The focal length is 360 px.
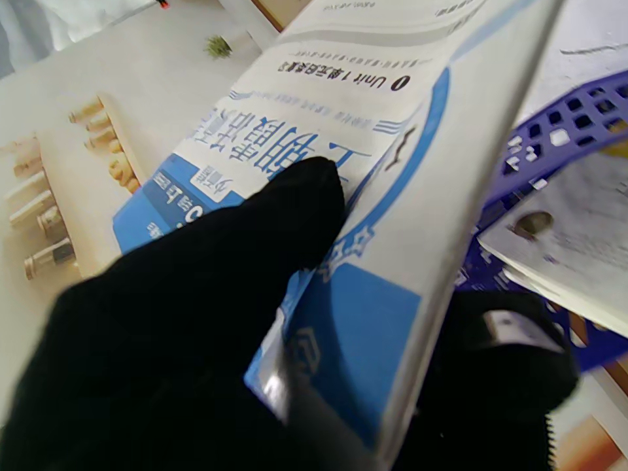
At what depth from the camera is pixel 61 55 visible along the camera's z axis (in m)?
1.07

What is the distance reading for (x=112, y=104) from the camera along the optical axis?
0.96 meters

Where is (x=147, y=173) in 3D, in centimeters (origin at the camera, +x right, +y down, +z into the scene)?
(-38.0, -14.2, 83.8)

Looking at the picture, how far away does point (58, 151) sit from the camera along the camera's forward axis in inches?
36.18

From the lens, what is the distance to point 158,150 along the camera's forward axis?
0.86 m

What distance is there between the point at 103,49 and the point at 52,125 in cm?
27.7

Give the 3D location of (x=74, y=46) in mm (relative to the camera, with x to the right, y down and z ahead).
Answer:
(-699, -553, 1081)

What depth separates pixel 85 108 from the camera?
97.2cm

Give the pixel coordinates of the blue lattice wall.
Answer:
[608,91]

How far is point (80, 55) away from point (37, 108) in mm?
203

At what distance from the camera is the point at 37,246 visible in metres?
0.81

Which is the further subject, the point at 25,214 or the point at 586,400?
the point at 25,214

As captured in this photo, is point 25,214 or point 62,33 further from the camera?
point 62,33

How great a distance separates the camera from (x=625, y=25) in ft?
0.97

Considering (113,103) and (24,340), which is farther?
(113,103)

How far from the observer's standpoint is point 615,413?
50.5cm

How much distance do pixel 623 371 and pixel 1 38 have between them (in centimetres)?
301.9

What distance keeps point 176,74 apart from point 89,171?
33.7 cm
